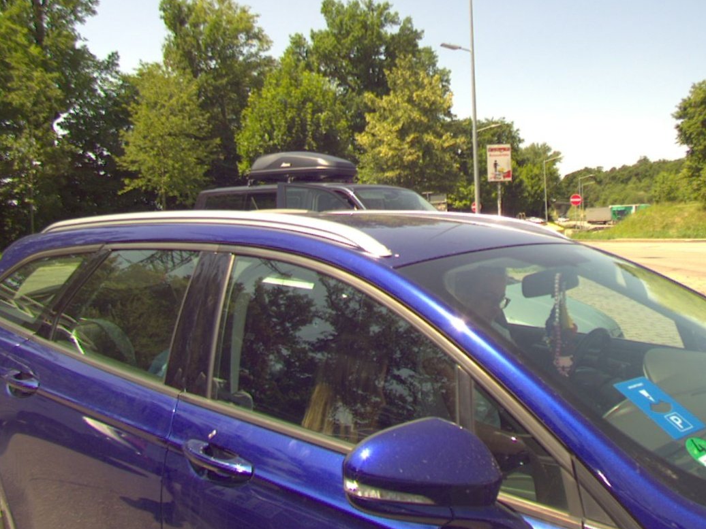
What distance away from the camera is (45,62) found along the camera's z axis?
113 ft

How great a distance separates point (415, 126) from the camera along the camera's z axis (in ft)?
77.8

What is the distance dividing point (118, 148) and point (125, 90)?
570 cm

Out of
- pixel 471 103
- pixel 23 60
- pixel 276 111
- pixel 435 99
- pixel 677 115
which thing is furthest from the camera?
pixel 677 115

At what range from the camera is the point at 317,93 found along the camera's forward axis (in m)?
35.5

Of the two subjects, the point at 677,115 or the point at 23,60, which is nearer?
the point at 23,60

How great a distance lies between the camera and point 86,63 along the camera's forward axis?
42615mm

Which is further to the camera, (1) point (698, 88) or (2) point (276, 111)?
(1) point (698, 88)

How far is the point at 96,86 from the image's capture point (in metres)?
41.3

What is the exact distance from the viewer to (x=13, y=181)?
2885cm

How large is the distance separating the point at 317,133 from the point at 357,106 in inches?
1318

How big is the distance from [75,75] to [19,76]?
7.61 m

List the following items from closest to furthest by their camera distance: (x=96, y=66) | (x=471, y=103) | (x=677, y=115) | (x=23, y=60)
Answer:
(x=471, y=103) < (x=23, y=60) < (x=96, y=66) < (x=677, y=115)

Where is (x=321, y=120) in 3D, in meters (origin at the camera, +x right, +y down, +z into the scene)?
(-1.56, -7.17, 34.47)

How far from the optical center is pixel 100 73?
4243 cm

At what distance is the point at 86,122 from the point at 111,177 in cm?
432

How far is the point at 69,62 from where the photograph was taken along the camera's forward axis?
118 feet

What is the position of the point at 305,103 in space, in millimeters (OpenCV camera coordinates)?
(-2468, -8255, 35445)

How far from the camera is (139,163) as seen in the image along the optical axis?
3073 cm

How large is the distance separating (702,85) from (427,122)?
113 feet

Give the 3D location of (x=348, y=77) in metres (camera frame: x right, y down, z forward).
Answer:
(-0.42, -18.97, 69.40)

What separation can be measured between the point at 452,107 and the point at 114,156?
70.8ft

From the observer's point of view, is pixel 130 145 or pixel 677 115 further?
pixel 677 115
